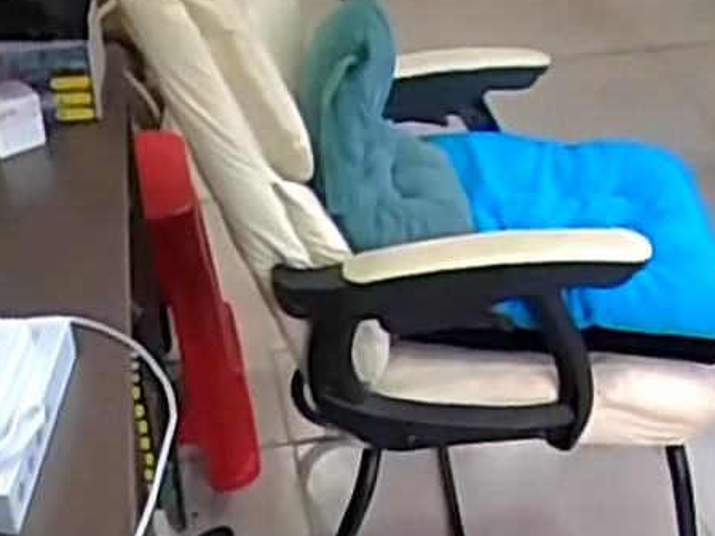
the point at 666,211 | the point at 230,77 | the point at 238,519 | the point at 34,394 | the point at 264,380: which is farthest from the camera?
the point at 264,380

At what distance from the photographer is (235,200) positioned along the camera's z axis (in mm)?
1231

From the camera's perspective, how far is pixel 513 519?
193.8 centimetres

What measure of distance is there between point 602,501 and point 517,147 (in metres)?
0.644

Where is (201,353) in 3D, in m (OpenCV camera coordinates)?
(-0.239, 0.131, 1.836)

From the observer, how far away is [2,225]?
4.031 feet

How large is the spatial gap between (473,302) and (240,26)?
378 millimetres

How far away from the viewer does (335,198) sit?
1.314m

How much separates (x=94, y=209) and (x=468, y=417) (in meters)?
0.484

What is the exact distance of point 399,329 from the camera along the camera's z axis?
1.313 metres

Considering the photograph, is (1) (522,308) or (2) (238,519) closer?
(1) (522,308)

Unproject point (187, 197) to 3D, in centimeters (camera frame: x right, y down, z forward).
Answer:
(-24.4, -10.2, 171.9)

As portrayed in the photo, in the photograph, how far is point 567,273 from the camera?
126.9cm

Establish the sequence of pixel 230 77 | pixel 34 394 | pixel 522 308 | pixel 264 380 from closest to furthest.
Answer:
pixel 34 394, pixel 230 77, pixel 522 308, pixel 264 380

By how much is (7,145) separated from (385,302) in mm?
415

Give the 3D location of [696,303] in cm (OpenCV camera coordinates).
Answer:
(38.1, 4.0, 135.4)

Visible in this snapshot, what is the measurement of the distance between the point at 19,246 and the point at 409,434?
485mm

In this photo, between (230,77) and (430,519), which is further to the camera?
(430,519)

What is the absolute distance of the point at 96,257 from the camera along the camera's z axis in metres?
1.269

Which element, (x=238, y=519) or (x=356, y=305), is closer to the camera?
(x=356, y=305)

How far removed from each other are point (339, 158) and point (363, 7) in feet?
0.854

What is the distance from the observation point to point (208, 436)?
1.864 m

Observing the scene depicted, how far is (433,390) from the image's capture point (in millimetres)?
1377
